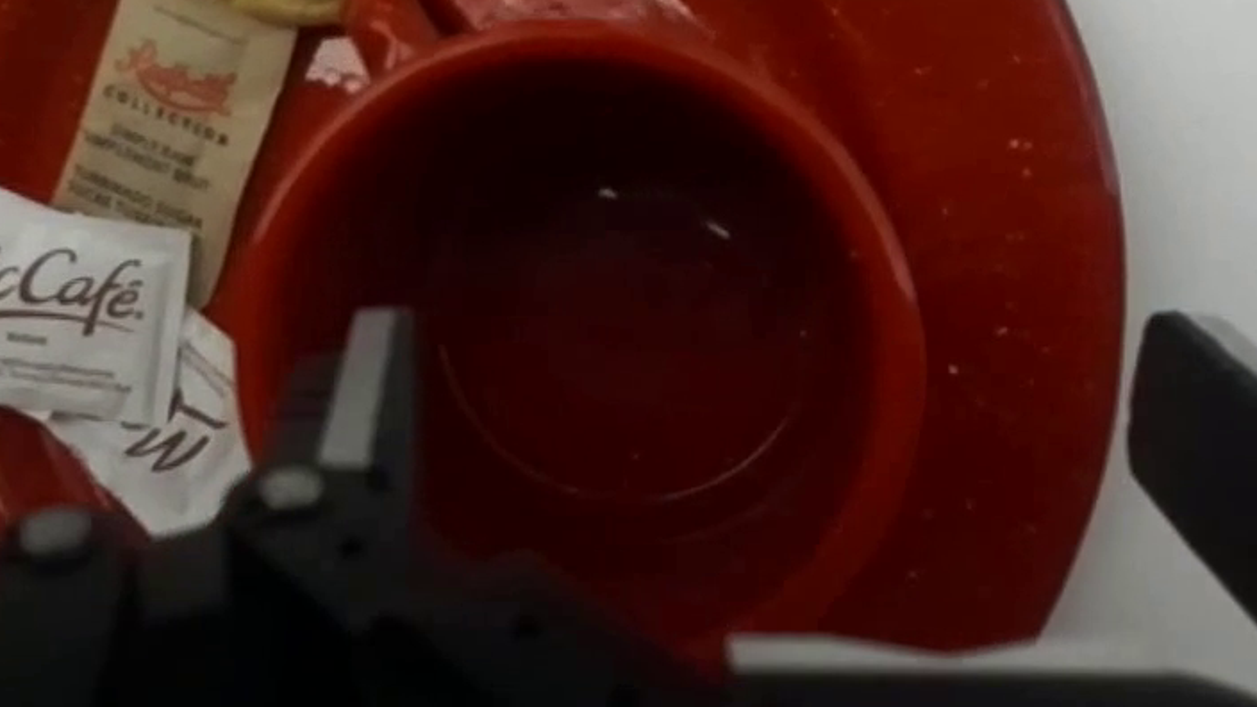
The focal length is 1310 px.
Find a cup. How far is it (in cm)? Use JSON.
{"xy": [570, 186], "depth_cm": 25.2}
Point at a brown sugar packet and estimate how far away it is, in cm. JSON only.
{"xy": [190, 58], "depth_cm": 26.8}
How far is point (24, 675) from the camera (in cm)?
9.0
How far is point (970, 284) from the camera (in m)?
0.221
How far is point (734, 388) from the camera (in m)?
0.244
